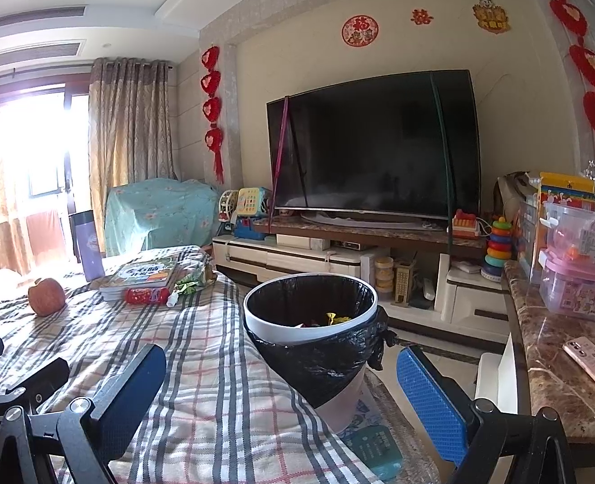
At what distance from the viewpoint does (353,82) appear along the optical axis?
1252 mm

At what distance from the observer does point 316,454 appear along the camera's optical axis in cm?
17.6

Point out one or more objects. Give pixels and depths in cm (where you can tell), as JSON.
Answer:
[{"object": "crumpled green wrapper", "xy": [188, 288], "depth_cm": 50.0}, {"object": "marble counter", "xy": [562, 389]}, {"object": "red wrapper", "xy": [145, 295], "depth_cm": 45.6}, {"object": "white trash bin", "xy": [310, 313], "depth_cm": 50.4}]

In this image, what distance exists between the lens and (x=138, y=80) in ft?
7.130

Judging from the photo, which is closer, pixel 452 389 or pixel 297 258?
pixel 452 389

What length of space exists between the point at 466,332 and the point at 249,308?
3.249 ft

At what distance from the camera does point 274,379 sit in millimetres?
271

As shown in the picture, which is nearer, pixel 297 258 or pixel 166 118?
pixel 297 258

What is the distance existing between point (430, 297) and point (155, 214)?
6.115 ft

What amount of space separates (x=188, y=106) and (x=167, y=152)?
0.541 metres

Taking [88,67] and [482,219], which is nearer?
[482,219]

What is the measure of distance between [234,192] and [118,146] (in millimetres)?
1411

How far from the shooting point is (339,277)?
0.487 metres

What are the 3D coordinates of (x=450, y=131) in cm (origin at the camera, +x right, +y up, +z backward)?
(66.8, 49.2, -101.4)

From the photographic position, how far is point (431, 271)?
4.319ft

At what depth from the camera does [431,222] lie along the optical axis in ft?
4.095

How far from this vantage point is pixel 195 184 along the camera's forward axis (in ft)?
7.378

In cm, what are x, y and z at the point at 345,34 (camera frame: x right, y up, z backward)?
(32.9, 133.1, -138.6)
